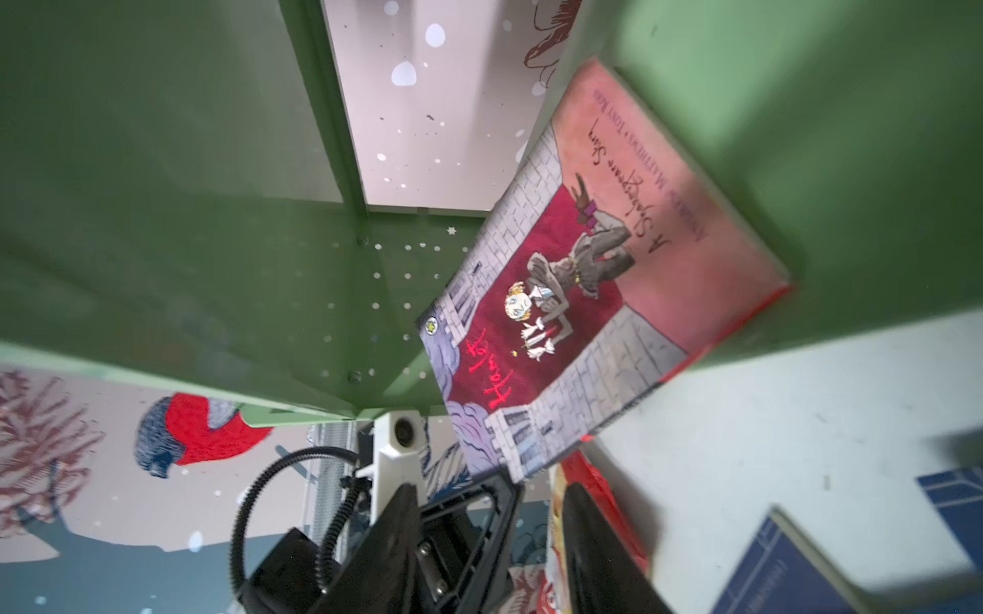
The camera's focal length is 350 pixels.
the cover at (559, 298) offset from the fingertips along pointing direction: 90 millimetres
sideways offset of the cover at (559, 298) from fingertips: right: 33 millimetres
